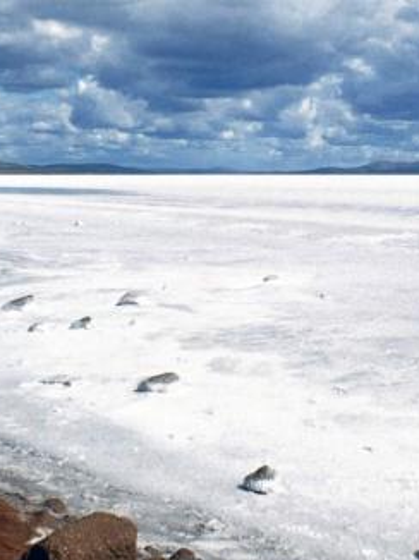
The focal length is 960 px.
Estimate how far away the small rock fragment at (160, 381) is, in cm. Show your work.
Opposite edges: (134, 390), (178, 374)
Real size ~ 34.8 cm
Apparent size = sqrt((178 - 134)**2 + (390 - 374)**2) = 47 px
Depth = focal length * real size / apparent size = 960 * 34.8 / 47 = 710.8 cm
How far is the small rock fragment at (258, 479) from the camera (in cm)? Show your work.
Opposite edges: (239, 484), (275, 484)
Real size ~ 19.8 cm
Apparent size = 275 - 239 = 36 px
Depth = focal length * real size / apparent size = 960 * 19.8 / 36 = 528.0 cm
